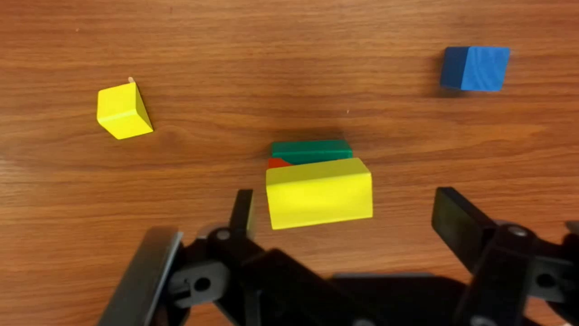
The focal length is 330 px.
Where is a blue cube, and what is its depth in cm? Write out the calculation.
Pixel: (480, 69)
Edges: (474, 91), (475, 46)
Span in the image = sqrt((475 - 474)^2 + (91 - 46)^2) = 45 px
Actual span ≈ 3.0 cm
Depth = focal length * actual span / span in the image = 330 * 3.0 / 45 = 22.0 cm
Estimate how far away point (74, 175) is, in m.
0.27
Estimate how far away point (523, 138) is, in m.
0.28
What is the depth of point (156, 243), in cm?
10.4
